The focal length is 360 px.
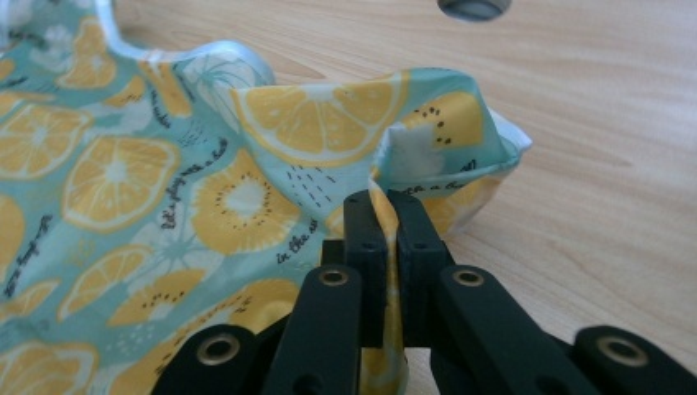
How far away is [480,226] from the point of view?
174 millimetres

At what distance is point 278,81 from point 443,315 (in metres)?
0.200

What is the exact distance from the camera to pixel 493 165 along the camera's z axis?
0.403ft

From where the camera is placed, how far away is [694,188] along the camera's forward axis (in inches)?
6.72

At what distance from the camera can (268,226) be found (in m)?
0.180

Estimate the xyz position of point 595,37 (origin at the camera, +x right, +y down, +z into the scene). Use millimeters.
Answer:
(154, -100, 219)

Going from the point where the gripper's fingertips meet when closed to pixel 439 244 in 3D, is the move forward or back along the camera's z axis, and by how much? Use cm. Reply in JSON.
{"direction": "back", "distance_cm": 3.2}

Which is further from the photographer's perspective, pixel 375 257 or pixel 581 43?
pixel 581 43

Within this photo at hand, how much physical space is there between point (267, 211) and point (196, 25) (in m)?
0.174

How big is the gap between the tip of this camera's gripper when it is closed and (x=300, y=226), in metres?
0.073

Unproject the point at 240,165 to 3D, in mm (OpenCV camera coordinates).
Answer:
(-58, -18, 196)

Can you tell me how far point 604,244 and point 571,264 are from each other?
0.019 metres

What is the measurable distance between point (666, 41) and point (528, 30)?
0.252 feet

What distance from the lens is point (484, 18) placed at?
0.774ft

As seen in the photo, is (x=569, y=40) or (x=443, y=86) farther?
(x=569, y=40)

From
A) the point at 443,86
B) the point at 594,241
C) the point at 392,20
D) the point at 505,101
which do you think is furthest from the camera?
the point at 392,20

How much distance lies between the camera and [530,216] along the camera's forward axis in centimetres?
17.3

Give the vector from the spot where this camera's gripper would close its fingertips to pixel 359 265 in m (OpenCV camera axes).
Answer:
(-0.006, 0.007, -0.033)

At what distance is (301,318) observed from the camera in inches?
2.38

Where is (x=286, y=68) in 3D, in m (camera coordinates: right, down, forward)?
(-0.040, -0.086, 0.235)

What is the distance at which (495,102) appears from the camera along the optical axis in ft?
0.673

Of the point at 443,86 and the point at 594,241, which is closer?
the point at 443,86

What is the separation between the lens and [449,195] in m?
0.132

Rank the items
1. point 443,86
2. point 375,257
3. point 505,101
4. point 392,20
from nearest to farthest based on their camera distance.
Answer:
point 375,257 < point 443,86 < point 505,101 < point 392,20

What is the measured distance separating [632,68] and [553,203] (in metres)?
0.105

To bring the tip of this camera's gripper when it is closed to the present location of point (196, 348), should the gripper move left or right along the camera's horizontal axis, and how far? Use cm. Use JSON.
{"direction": "left", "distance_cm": 3.3}

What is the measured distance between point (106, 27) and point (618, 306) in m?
0.329
